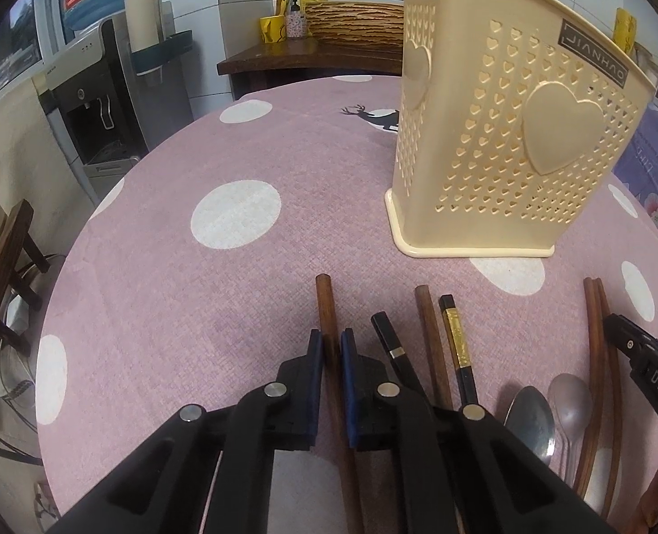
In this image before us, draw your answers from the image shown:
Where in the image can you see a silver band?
(397, 353)

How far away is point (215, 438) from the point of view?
0.198 feet

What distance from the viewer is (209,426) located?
6.2 cm

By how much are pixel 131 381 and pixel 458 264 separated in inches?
8.09

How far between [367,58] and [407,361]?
0.65m

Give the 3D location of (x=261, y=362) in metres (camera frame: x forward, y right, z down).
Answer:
(0.125, -0.033, 0.046)

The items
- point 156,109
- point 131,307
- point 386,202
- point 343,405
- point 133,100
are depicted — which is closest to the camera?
point 343,405

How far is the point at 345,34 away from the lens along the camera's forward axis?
0.49 m

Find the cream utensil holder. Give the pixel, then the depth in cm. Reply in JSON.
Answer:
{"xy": [502, 146], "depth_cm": 9.4}

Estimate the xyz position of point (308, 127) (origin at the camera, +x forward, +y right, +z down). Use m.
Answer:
(0.258, -0.021, -0.143)

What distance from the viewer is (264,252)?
0.16 meters

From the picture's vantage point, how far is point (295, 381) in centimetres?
8.2

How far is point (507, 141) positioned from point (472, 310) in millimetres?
92

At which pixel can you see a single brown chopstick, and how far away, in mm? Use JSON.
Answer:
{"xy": [326, 307], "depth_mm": 138}

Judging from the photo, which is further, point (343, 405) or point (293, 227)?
point (293, 227)

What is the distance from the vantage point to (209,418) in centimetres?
6.3

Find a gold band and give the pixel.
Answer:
(455, 334)

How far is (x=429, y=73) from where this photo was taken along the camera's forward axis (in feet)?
0.27

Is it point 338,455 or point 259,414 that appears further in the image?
point 338,455

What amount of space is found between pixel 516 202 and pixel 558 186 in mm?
31

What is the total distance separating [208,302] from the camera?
0.473ft
